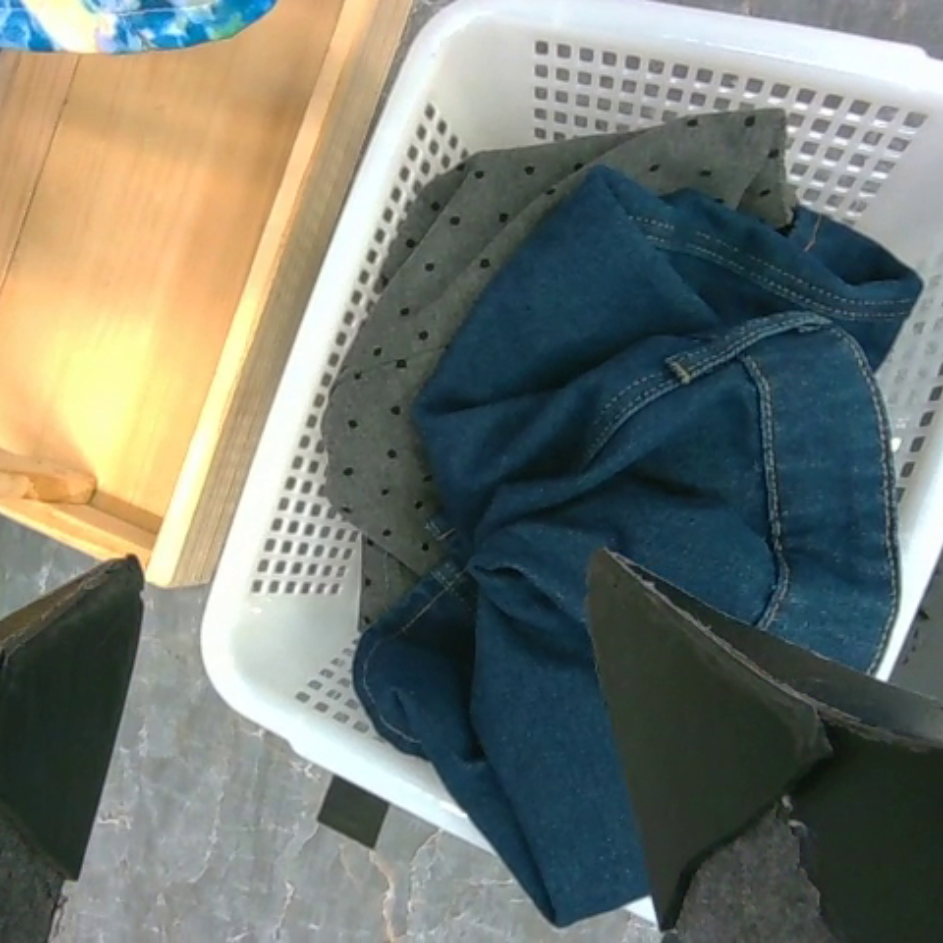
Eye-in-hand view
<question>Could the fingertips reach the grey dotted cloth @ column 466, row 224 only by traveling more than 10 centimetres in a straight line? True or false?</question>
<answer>True.</answer>
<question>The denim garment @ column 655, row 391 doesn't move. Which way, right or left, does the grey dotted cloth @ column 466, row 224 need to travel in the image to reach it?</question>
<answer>Right.</answer>
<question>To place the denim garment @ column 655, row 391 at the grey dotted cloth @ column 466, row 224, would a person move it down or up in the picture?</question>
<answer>Up.</answer>
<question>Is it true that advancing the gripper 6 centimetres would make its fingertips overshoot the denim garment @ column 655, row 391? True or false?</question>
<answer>False.</answer>
